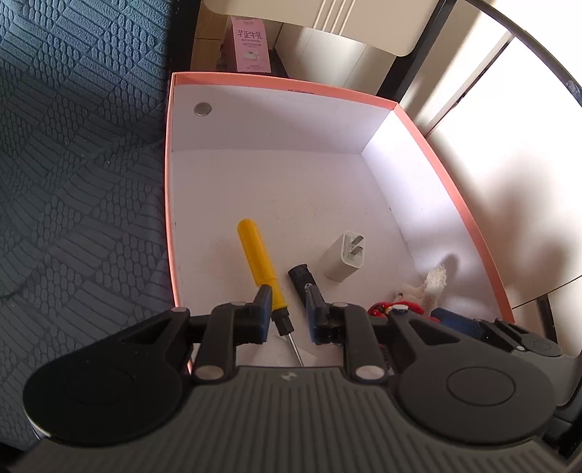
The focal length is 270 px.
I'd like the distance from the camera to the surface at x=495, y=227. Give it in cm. 37.0 cm
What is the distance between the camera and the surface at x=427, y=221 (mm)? 338 mm
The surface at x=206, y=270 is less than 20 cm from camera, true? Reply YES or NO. NO
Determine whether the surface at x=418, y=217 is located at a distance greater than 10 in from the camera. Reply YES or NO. YES
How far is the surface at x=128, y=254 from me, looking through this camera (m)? 0.243 m
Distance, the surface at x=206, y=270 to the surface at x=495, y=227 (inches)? 17.8 in
